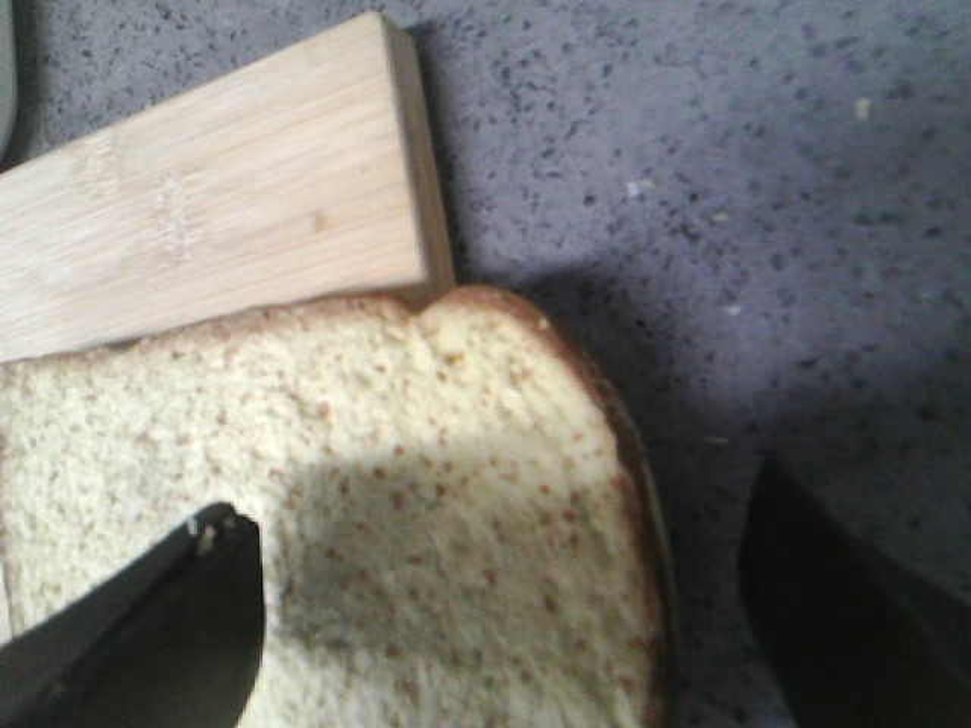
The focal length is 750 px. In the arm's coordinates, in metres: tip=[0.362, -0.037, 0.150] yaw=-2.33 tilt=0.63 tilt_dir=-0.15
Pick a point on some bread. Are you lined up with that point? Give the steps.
Bread: pixel (436, 466)
Going straight down, the gripper lands at: (509, 548)
Gap right in the picture: about -0.014 m
Gap up in the picture: about 0.013 m
Picture right, in the arm's axes = (cos(yaw), sin(yaw)) = (cos(-2.33), sin(-2.33)) = (-0.688, -0.725)
Picture up, in the arm's axes = (-sin(yaw), cos(yaw)) = (0.725, -0.688)
Move = gap right * picture right + gap up * picture up = -0.014 * (-0.688, -0.725) + 0.013 * (0.725, -0.688) = (0.019, 0.001) m
New position = tip + move = (0.362, -0.037) + (0.019, 0.001) = (0.381, -0.036) m
Length of the move = sqrt(0.019^2 + 0.001^2) = 0.019 m
Lined up (within 0.02 m)? 0.019 < 0.02, so yes
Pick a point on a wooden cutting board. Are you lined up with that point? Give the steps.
Wooden cutting board: pixel (281, 182)
Going straight down, the gripper lands at: (509, 548)
Gap right in the picture: about -0.058 m
Gap up in the picture: about 0.076 m
Picture right, in the arm's axes = (cos(yaw), sin(yaw)) = (cos(-2.33), sin(-2.33)) = (-0.688, -0.725)
Picture up, in the arm's axes = (-sin(yaw), cos(yaw)) = (0.725, -0.688)
Move = gap right * picture right + gap up * picture up = -0.058 * (-0.688, -0.725) + 0.076 * (0.725, -0.688) = (0.095, -0.010) m
New position = tip + move = (0.362, -0.037) + (0.095, -0.010) = (0.457, -0.047) m
Length of the move = sqrt(0.095^2 + (-0.010)^2) = 0.096 m
Lined up (within 0.02 m)? 0.096 >= 0.02, so no
